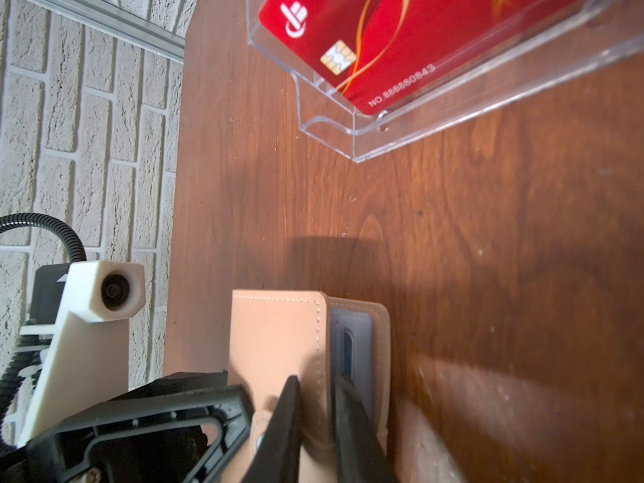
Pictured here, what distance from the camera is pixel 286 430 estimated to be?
7.0cm

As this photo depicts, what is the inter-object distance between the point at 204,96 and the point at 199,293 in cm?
24.2

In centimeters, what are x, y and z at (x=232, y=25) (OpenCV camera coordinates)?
(-9.5, -21.2, 28.2)

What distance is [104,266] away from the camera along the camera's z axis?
124 millimetres

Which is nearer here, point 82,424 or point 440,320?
point 440,320

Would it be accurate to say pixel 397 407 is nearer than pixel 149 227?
Yes

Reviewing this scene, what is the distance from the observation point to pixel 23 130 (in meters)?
0.437

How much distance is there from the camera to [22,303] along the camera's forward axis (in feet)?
1.431

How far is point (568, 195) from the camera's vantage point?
0.202 ft

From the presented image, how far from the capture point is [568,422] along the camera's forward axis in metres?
0.061

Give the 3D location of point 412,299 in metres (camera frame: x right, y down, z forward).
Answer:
(0.031, 0.018, 0.092)

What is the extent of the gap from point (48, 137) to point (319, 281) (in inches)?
23.38

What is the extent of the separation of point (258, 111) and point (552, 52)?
0.187m

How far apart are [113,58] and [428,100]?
674 millimetres

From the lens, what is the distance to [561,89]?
6.3 cm

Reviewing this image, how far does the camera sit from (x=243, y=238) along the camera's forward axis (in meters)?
0.221

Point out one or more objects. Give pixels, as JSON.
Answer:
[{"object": "blue credit card", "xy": [349, 349]}]

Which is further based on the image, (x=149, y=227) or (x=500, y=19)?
(x=149, y=227)
